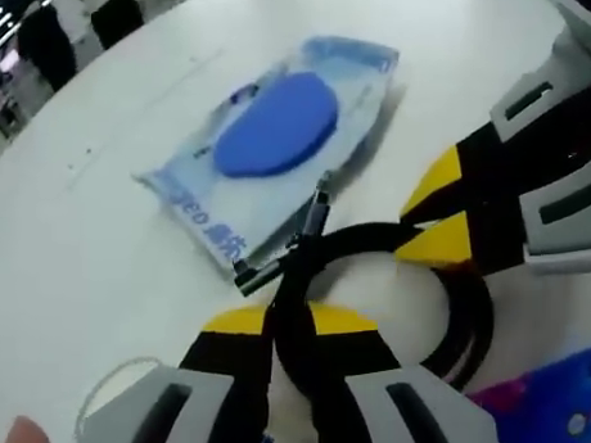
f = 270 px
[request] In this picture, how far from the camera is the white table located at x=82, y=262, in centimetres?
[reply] 17.7 centimetres
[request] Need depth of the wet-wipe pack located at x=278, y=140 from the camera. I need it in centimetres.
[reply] 17.9 centimetres
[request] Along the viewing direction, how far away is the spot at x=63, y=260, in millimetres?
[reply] 183 millimetres
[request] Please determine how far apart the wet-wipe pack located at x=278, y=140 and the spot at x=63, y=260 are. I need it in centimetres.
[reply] 22.3 centimetres
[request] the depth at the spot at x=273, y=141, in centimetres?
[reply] 18.0 centimetres
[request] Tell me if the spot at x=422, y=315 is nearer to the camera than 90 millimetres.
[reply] no
